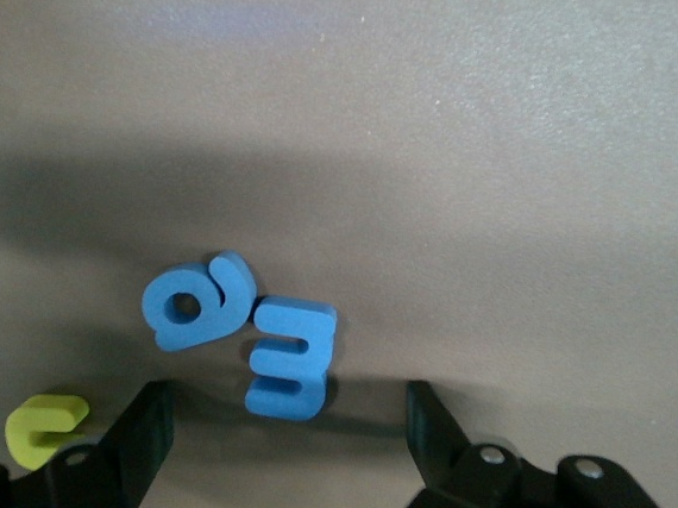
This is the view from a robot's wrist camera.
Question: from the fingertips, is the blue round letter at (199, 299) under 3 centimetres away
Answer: no

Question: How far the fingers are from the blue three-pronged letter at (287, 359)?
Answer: It measures 0.034 metres.

